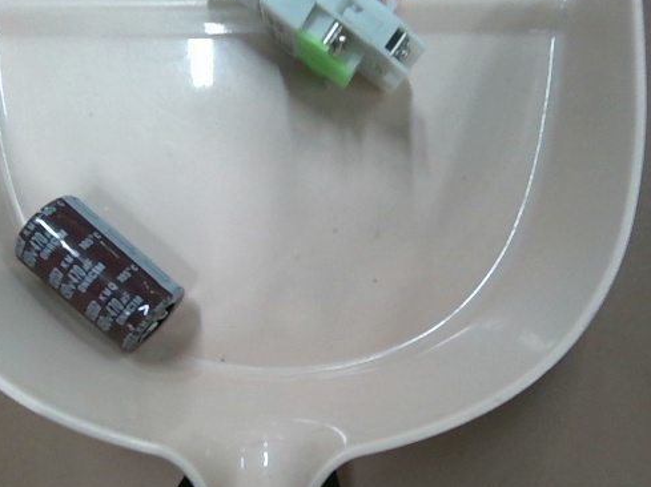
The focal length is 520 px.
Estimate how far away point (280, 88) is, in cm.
19.4
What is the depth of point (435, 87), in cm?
19.1
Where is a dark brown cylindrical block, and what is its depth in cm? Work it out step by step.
Location: (100, 273)
Opposite edges: (32, 217), (159, 325)
Size in pixels = sqrt((159 - 32)**2 + (325 - 217)**2) = 167 px
Physical size ~ 5.7 cm
Depth = focal length * physical size / size in pixels = 520 * 5.7 / 167 = 17.7 cm
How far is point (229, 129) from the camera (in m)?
0.196
